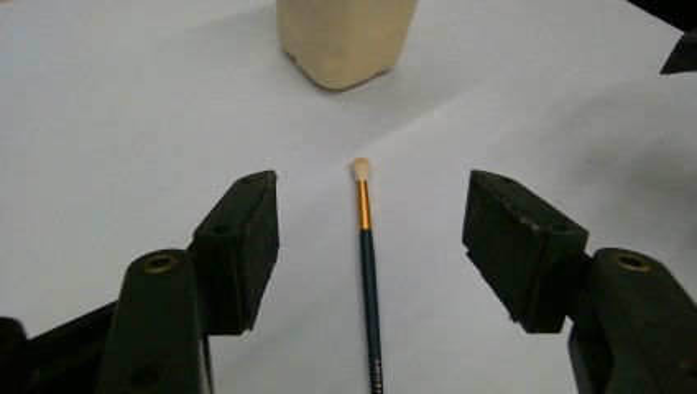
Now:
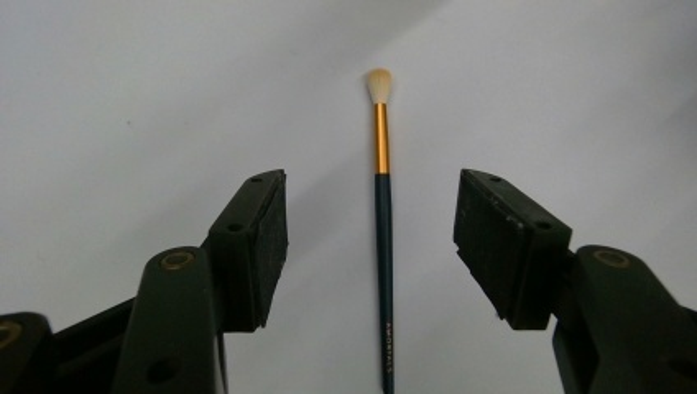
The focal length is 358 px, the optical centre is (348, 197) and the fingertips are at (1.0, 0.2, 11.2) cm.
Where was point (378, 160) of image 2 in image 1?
[362, 219]
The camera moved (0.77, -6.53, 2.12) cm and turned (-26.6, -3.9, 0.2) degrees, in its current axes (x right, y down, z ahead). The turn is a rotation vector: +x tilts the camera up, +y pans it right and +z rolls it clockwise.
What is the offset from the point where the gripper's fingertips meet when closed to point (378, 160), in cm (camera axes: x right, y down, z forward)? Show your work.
Match in image 1: (362, 219)
Lens distortion: small
Corrected for the turn = (362, 219) rotated by (26.6, 3.9, -0.2) degrees = (389, 44)
Disparity in y = 44 - 160 = -116 px
Pixels from centre = 44 - 197 = -153 px
Depth = (focal length × move down - pixels from centre × move ahead) / disparity = (358 × (-6.53) - (-153) × 2.12) / (-116) = (-2337.74 - (-324.36)) / (-116) = -2013.38 / (-116) = 17.4 cm
Right of the camera = (x - centre x) × depth / focal length = (378 - 348) × 17.4 / 358 = 1.5 cm
Down from the camera = (y - centre y) × depth / focal length = (160 - 197) × 17.4 / 358 = -1.8 cm
From the fingertips = (right, down, depth) - fingertips = (1.5, -1.8, 17.4) - (1.0, 0.2, 11.2) = (0.5, -2.0, 6.2) cm
Between the fingers? no
